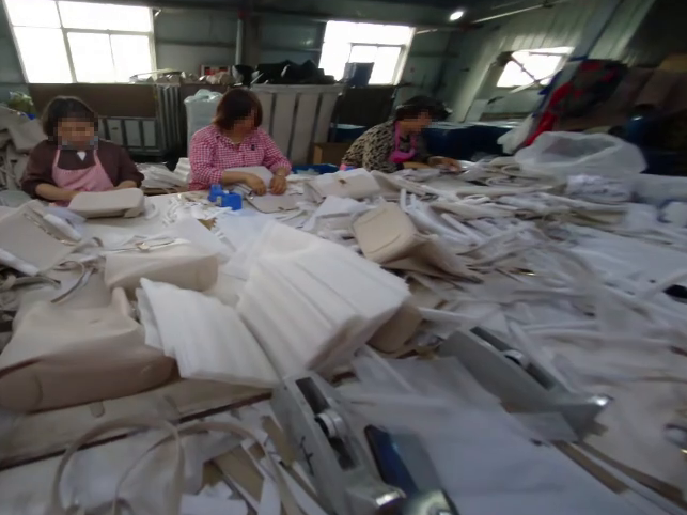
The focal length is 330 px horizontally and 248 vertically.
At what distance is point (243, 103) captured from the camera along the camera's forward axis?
128.3 cm

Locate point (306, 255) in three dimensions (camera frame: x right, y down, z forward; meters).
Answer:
(-0.074, -0.005, 0.734)

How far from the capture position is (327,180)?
140.7cm

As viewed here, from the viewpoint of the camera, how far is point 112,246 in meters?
0.89

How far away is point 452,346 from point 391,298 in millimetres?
251

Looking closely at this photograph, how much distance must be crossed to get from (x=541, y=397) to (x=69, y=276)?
101.3 cm

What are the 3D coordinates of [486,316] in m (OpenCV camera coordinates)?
(0.291, 0.167, 0.965)

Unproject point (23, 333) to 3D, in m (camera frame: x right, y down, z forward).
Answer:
(-0.469, 0.171, 0.399)

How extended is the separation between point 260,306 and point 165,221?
0.74 meters

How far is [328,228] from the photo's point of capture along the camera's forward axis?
1.12 metres

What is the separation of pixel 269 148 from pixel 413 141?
3.480 ft

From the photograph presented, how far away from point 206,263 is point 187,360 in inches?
14.05

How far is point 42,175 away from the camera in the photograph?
1.03 metres

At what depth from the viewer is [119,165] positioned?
1.26m

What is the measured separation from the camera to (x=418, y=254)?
36.78 inches

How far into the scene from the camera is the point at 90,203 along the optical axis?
3.150 ft

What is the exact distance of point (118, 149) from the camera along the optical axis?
1210 mm
